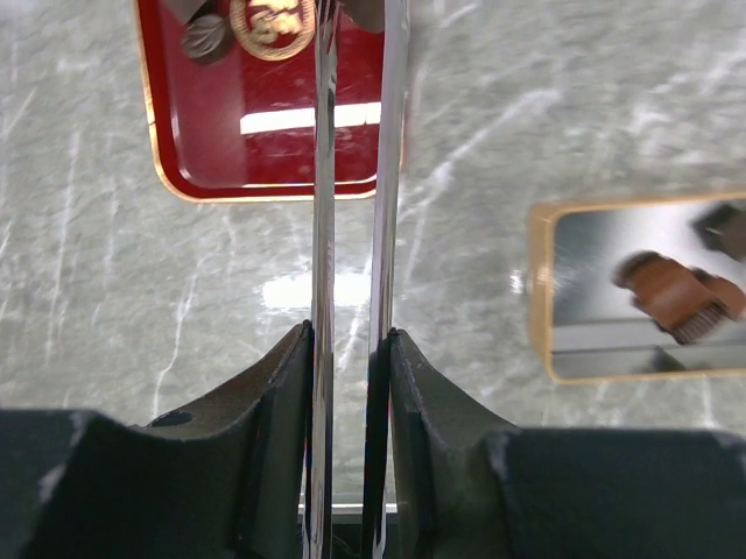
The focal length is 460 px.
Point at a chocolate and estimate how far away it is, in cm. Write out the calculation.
Position in the image: (688, 302)
Edges: (633, 256), (718, 323)
Size in the image = sqrt((718 - 633)**2 + (323 - 256)**2) = 108 px
Physical size ~ 7.0 cm
Depth = focal length * physical size / size in the image = 460 * 7.0 / 108 = 29.8 cm
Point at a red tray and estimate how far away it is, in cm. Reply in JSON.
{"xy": [229, 121], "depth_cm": 31.6}
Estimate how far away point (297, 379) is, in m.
0.106
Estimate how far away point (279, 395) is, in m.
0.088
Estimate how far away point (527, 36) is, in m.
0.291
